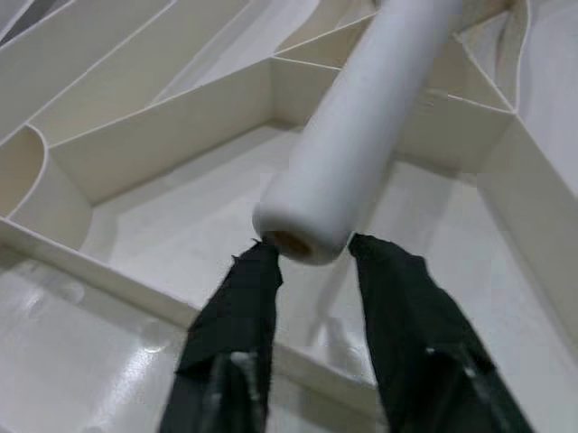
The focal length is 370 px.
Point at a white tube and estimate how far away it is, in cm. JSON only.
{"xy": [308, 211], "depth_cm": 9.3}
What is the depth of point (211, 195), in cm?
20.1
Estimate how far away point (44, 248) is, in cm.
15.3
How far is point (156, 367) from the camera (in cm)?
14.4
